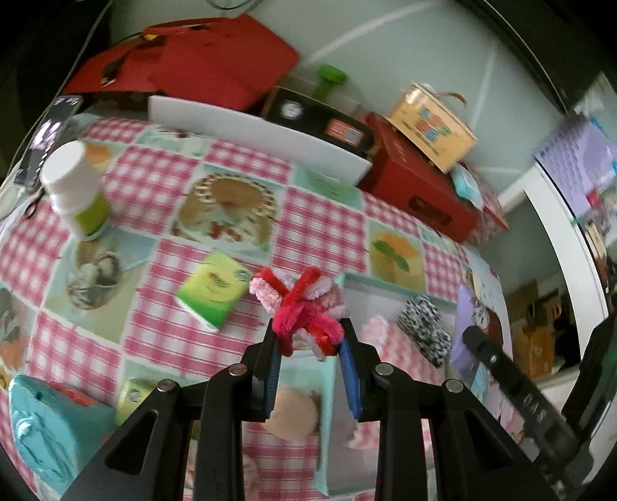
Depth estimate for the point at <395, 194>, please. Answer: The depth is 44.6 cm.
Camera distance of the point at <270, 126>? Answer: That's 32.0 cm.
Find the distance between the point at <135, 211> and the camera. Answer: About 21.2 cm from the camera.
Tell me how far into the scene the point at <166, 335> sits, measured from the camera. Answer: The point at <166, 335> sits about 17.8 cm away.
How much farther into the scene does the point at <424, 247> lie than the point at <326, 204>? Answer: Roughly 5.5 cm.
